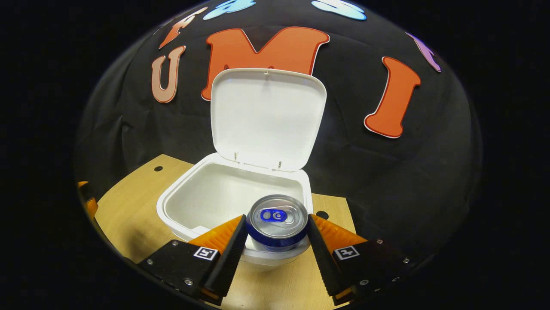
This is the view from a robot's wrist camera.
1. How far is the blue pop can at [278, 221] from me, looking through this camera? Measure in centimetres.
10.6 centimetres
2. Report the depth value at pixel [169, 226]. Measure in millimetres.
110 millimetres
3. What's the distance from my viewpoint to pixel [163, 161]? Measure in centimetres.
63.2 centimetres
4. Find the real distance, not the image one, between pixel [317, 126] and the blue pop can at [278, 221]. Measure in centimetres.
17.3 centimetres
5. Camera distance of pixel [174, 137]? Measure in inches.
21.2 inches
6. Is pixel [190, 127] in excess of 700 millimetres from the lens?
No
